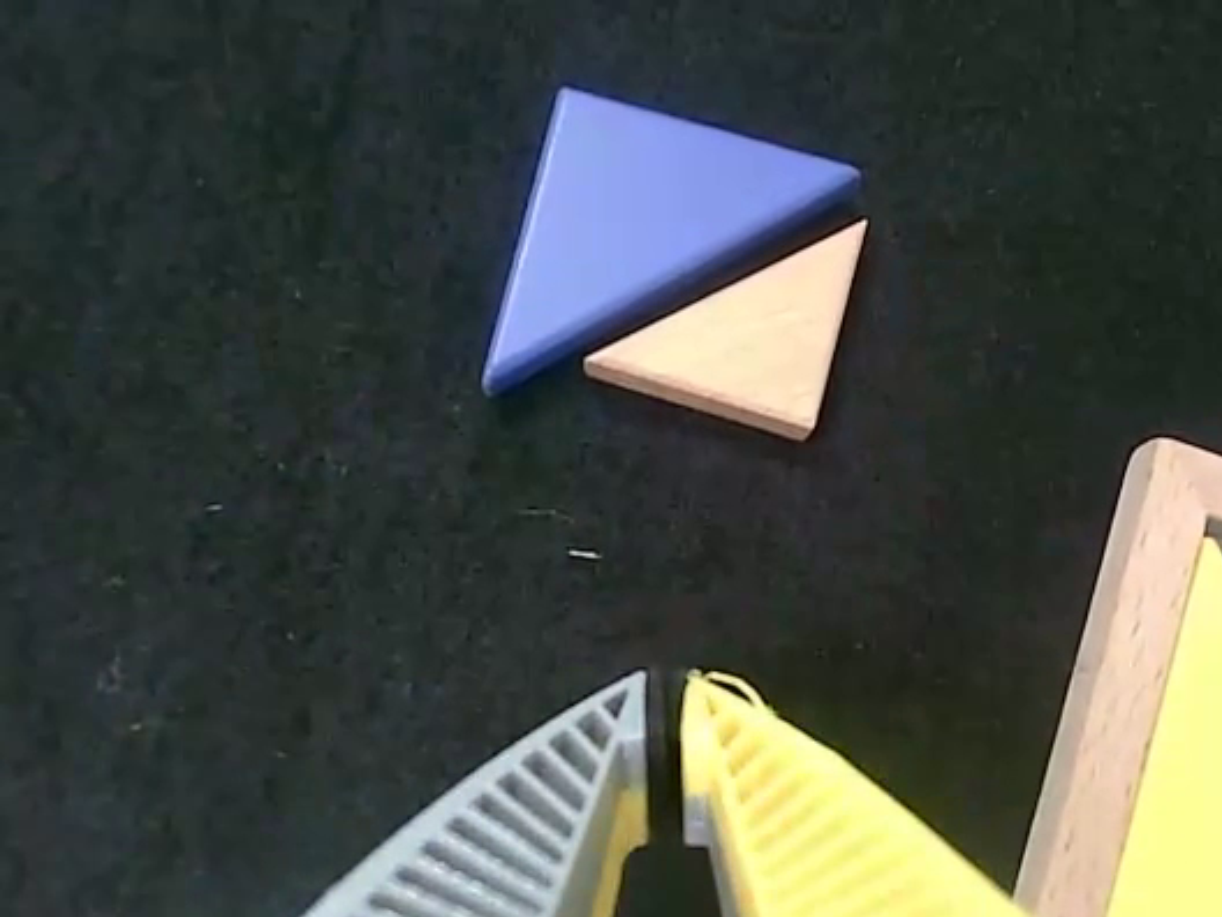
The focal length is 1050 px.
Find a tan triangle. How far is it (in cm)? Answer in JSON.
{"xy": [741, 336], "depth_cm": 16.1}
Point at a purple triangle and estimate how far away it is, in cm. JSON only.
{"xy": [637, 221], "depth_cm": 16.2}
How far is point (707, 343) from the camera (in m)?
0.160
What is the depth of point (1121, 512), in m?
0.168
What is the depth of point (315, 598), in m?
0.153
